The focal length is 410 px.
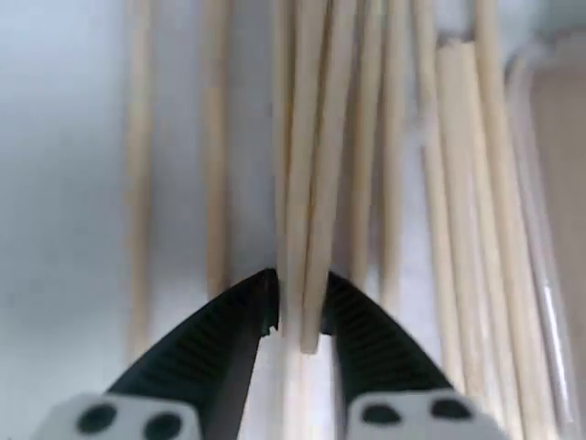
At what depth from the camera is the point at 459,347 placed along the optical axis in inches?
5.39

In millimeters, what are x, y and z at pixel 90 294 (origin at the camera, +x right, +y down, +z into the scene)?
(-61, 21, 119)

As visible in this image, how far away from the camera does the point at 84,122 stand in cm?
11.1

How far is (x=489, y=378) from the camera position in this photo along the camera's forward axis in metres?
0.138

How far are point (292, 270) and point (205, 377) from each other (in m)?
0.046

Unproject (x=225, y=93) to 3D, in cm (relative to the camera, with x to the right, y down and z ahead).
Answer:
(-2.2, -3.6, 11.8)

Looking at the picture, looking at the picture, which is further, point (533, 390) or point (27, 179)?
point (533, 390)

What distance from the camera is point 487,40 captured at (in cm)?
12.0

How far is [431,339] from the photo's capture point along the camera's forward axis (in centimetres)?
13.7

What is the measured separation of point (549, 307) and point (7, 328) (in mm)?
165

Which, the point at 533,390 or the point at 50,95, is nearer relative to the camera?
the point at 50,95

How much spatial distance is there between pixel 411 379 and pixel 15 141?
4.52 inches

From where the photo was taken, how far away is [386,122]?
0.404 feet

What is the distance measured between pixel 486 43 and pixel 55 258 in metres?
0.137

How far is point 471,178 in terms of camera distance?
0.419 ft

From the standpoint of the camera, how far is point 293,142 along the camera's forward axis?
11.8 cm

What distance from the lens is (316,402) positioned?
13.2 cm

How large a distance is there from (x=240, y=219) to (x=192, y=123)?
3.1cm

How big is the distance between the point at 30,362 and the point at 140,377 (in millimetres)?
57

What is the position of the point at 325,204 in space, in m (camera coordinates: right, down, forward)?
(0.007, -0.005, 0.121)
